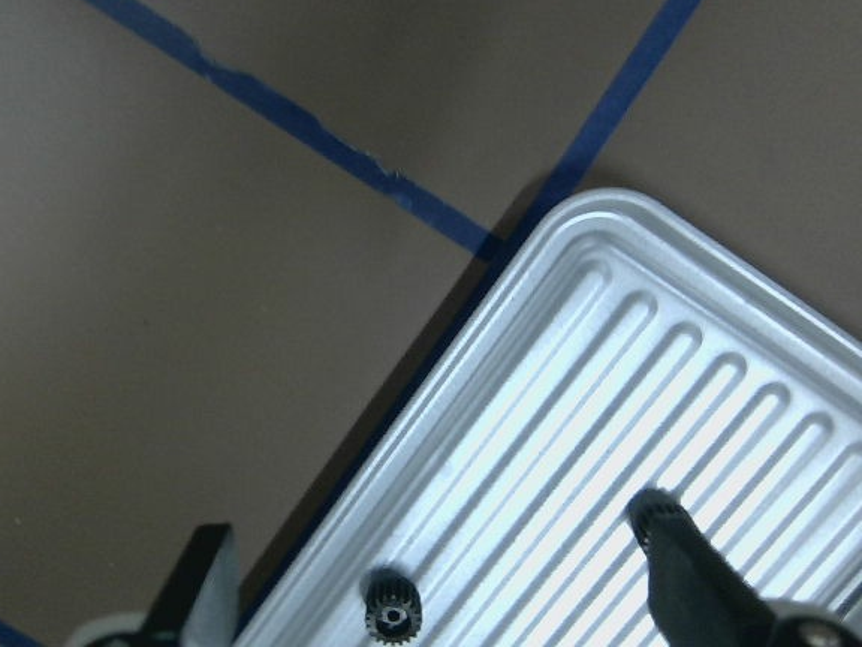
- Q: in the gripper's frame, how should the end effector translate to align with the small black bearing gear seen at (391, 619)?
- 10 mm to the left, 81 mm down
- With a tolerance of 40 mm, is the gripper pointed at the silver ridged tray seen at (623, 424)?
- nope
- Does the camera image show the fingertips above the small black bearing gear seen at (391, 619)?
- yep
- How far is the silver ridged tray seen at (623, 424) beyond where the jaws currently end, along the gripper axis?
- 98 mm
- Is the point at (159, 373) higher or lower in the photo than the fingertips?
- higher
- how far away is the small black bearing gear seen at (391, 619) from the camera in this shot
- 267 mm
